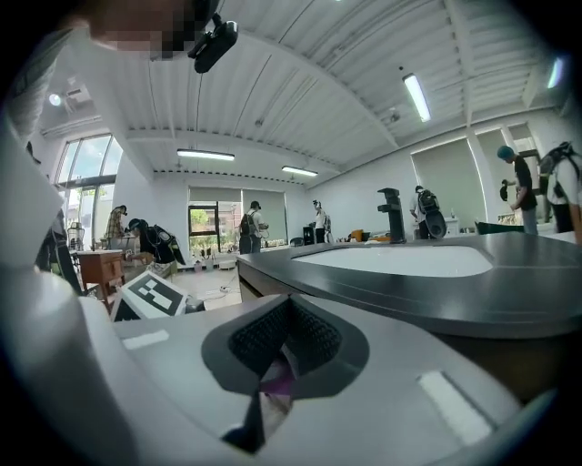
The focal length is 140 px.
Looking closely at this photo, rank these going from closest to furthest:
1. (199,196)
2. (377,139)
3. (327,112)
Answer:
(327,112) → (377,139) → (199,196)

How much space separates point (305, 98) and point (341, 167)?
2.803 metres

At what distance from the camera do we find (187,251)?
3.501m

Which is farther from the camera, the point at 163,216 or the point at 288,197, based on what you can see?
the point at 288,197

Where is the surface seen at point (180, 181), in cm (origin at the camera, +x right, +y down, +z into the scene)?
(-334.1, -136.3, 341.7)

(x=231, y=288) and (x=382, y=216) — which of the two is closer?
(x=231, y=288)

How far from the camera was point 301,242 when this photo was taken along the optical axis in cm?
531.9

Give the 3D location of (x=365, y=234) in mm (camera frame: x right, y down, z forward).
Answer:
(2185, 232, 3734)

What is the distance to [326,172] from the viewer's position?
461.6 centimetres

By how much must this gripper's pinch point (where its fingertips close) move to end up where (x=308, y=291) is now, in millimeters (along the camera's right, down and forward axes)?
(29, 25, 47)

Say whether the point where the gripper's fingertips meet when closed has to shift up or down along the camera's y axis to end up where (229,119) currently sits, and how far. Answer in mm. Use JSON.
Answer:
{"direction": "up", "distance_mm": 1949}

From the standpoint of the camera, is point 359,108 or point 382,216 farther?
point 382,216

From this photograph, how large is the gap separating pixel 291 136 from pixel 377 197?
2.815 metres

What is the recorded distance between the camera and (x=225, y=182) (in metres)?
4.118

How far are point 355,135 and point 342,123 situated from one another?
56.2cm

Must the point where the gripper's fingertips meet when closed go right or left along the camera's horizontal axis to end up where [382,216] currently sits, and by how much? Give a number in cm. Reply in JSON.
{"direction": "right", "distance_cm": 255.7}

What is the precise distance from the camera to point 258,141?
107.48 inches

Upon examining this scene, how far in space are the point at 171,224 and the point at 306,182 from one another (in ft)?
16.152

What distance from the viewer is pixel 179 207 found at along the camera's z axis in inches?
135.25

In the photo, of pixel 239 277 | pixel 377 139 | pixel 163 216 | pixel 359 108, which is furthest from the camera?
pixel 163 216

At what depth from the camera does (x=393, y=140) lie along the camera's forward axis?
2.447 metres

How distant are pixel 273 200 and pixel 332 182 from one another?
2.265 meters

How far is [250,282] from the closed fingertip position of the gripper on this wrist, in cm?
28.6

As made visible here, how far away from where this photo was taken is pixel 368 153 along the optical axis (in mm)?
3365

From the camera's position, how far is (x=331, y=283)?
0.150 metres

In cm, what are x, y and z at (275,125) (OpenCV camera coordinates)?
(-27.9, -195.1, 229.4)

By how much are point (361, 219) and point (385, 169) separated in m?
1.607
